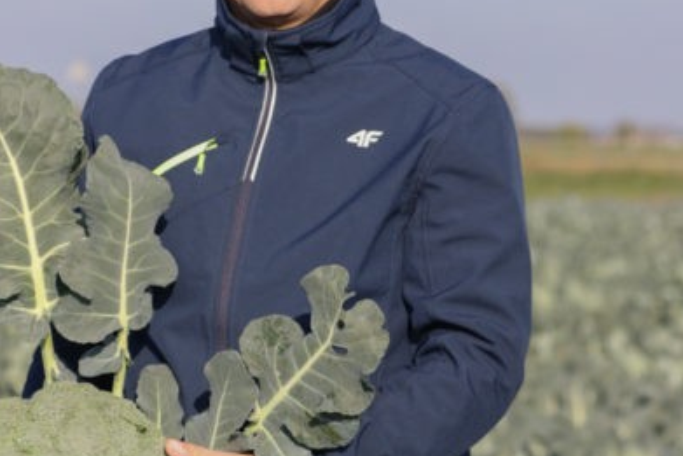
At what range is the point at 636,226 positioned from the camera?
2237 cm

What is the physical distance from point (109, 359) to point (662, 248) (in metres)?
16.6

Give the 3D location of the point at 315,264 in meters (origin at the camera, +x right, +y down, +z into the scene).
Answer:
(-0.04, 0.06, 2.68)

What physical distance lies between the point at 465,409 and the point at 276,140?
1.72 feet

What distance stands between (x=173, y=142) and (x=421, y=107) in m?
0.41

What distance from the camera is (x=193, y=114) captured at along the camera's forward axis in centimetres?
285

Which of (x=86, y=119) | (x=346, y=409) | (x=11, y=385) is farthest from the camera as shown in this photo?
(x=11, y=385)

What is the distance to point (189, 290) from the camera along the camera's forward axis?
108 inches

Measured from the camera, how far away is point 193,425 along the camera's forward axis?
8.44 feet

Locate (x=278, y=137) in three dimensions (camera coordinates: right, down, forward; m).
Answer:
(-0.10, -0.14, 2.77)

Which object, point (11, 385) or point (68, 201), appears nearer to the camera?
point (68, 201)

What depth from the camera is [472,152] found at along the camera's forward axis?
8.87ft

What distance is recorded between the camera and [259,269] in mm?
2686

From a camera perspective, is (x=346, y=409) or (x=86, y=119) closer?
(x=346, y=409)

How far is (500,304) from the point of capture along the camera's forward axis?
2669mm

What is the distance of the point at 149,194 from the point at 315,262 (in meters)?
0.27

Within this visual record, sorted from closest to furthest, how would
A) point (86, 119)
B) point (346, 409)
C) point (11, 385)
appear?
point (346, 409)
point (86, 119)
point (11, 385)

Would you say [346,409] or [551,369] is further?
[551,369]

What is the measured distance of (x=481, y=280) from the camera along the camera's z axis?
2.67m

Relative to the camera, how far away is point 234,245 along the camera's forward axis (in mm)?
2712

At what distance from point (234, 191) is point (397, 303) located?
31 centimetres

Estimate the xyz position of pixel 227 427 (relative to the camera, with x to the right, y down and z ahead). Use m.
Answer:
(-0.17, 0.29, 2.56)

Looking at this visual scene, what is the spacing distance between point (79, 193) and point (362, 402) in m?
0.60
